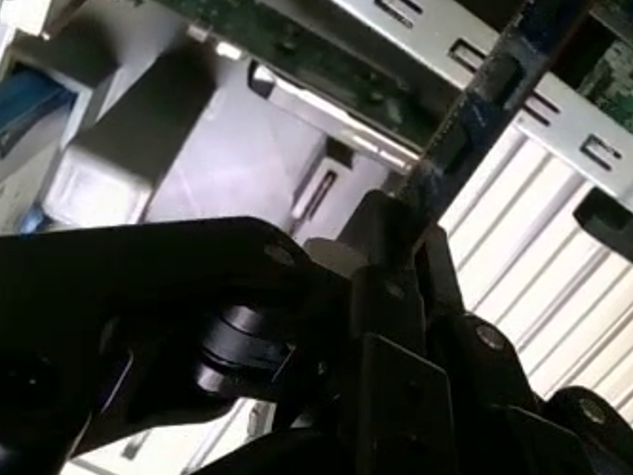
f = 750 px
In the real scene, the spot at <381, 447> and the spot at <175, 280> are separated by 3.4 centimeters, point to point.
From the viewpoint of this photo, the spot at <154, 40> is 35.1 centimeters away.
Of the spot at <267, 247> and the spot at <6, 183>, the one farther from the camera is the spot at <6, 183>.
Between the spot at <192, 168> and the spot at <175, 280>, the object deeper in the scene is the spot at <192, 168>.
A straight line from the spot at <154, 40> to the spot at <192, 168> would be 6.3 centimeters long.
